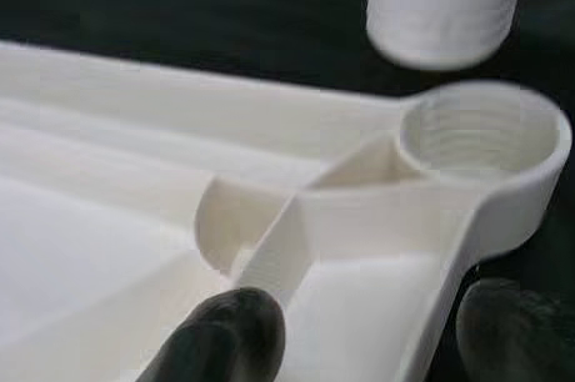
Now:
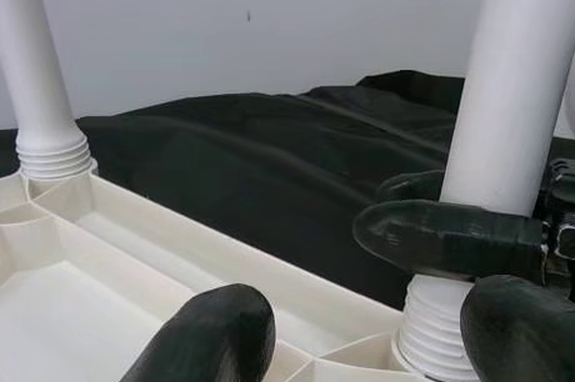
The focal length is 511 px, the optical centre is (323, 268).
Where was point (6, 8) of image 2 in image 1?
out of view
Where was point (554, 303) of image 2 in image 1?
on the gripper
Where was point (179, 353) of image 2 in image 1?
on the gripper
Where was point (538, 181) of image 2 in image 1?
out of view
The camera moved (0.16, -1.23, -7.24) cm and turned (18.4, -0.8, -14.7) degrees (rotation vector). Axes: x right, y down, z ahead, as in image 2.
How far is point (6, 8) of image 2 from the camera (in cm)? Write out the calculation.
Same point in image 1: out of view, so can't triangulate
Depth ≈ 31.0 cm
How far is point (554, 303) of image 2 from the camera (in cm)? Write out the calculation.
Same point in image 1: it moves with the camera, so can't triangulate
Depth ≈ 8.0 cm
